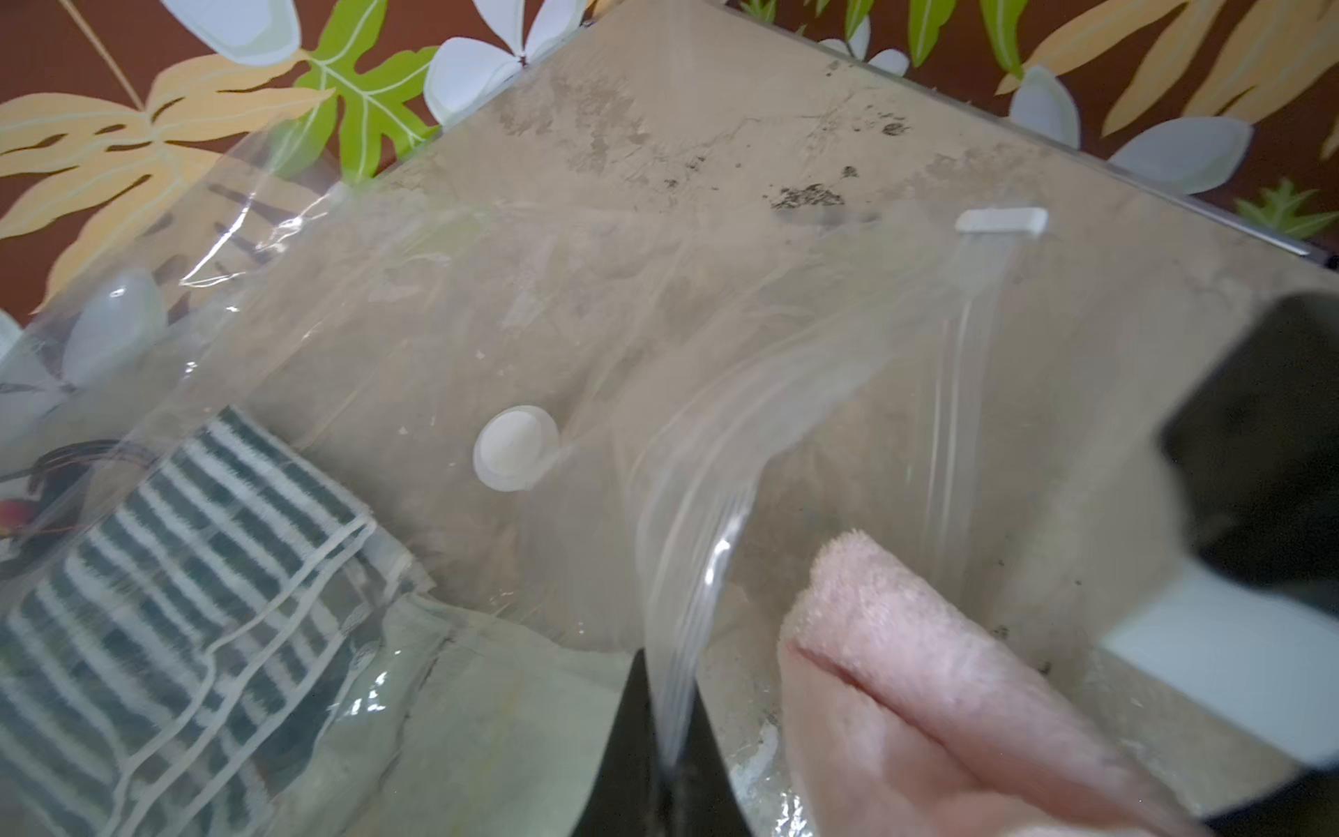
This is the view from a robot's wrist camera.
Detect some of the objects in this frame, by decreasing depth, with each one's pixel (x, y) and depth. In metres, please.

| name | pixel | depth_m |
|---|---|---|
| striped cloth | [195, 643] | 0.247 |
| pink towel | [902, 715] | 0.140 |

